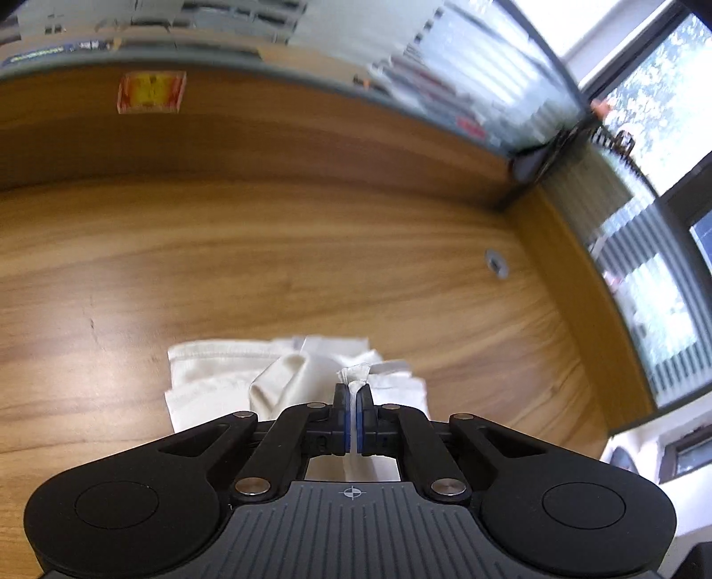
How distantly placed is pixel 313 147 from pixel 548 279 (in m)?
0.533

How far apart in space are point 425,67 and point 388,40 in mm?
65

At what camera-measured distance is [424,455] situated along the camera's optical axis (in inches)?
2.82

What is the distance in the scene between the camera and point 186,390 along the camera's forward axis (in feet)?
0.720

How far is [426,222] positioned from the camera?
0.522 meters

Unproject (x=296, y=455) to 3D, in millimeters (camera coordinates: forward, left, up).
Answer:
(76, 14, -36)

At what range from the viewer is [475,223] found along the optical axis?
61.0cm

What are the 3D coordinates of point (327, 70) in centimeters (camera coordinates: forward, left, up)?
(30.2, 2.8, 26.6)

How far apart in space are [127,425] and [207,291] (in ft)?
0.451

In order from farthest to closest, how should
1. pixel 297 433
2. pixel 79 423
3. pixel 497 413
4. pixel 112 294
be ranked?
pixel 497 413 → pixel 112 294 → pixel 79 423 → pixel 297 433

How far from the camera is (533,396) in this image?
44.2cm

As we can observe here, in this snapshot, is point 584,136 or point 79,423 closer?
point 79,423

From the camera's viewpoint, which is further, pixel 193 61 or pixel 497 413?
pixel 497 413

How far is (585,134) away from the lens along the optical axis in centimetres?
48.2

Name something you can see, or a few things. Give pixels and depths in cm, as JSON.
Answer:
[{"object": "small grey round fitting", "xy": [497, 263], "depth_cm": 56.6}, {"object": "upright wooden panel", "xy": [312, 129], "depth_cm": 35.8}, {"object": "yellow-and-red label", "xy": [151, 92], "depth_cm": 23.4}, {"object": "wooden table", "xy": [276, 250], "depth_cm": 34.2}]

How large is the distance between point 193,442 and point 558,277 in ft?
2.317

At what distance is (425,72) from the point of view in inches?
13.24

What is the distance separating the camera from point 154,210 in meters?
0.288
